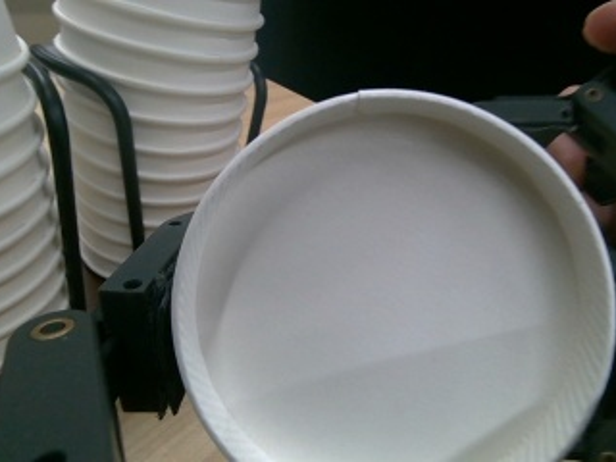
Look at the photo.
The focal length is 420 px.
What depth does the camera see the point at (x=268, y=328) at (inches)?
About 3.1 inches
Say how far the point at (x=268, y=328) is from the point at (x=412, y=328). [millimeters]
About 27 millimeters
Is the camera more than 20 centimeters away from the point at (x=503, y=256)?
No
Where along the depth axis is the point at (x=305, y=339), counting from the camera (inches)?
About 3.1 inches
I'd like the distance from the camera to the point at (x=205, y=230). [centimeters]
About 7.4 centimeters
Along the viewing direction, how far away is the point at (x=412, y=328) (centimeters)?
About 7.7 centimeters
